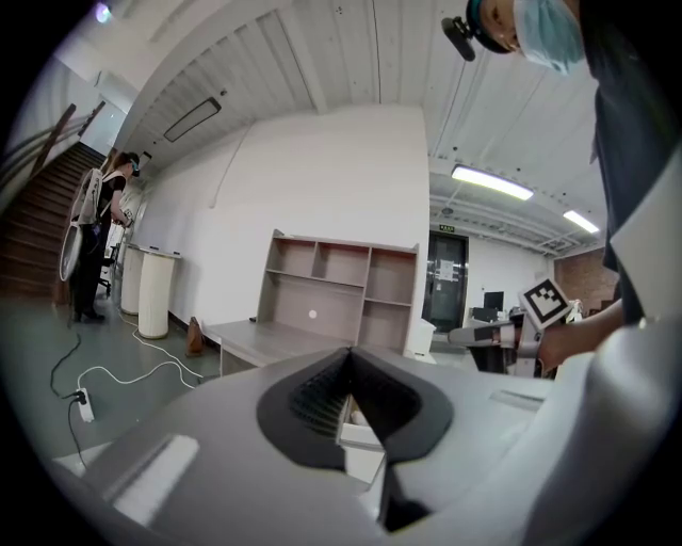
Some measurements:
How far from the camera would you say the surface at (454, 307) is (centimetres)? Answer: 326.9 cm
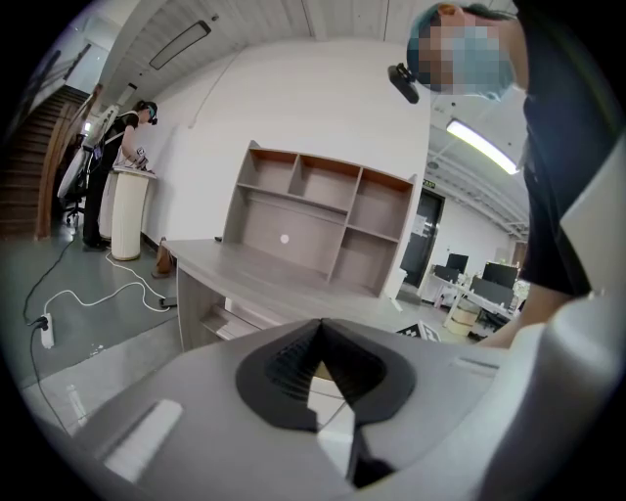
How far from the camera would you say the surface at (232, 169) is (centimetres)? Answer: 84.8 cm
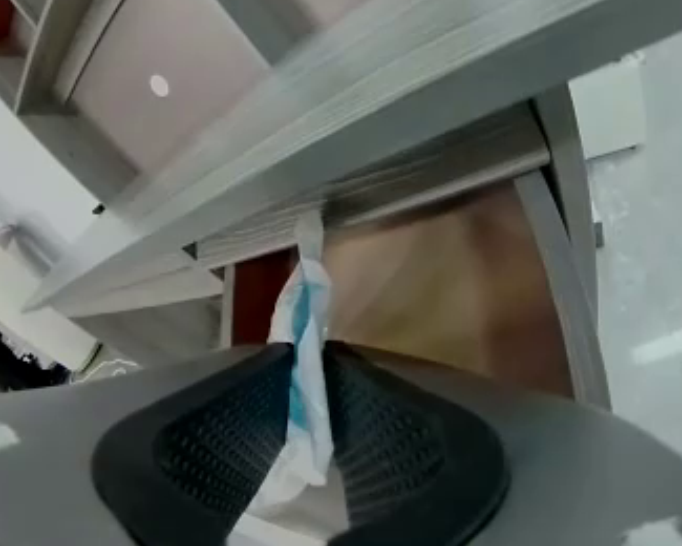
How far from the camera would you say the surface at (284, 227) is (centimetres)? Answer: 16.1 cm
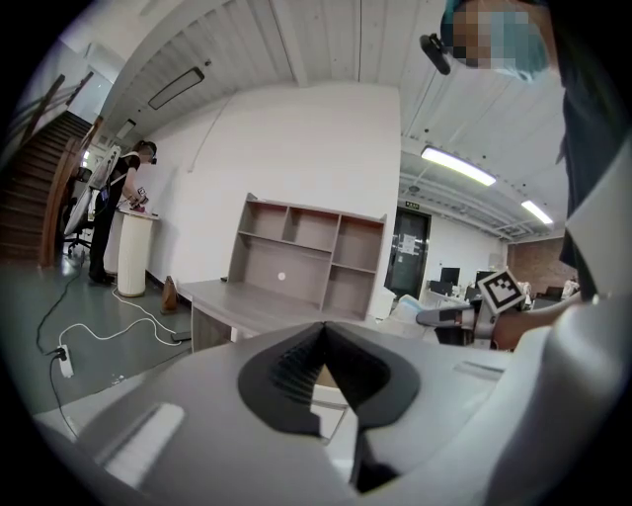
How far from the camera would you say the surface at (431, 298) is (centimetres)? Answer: 315.6 cm
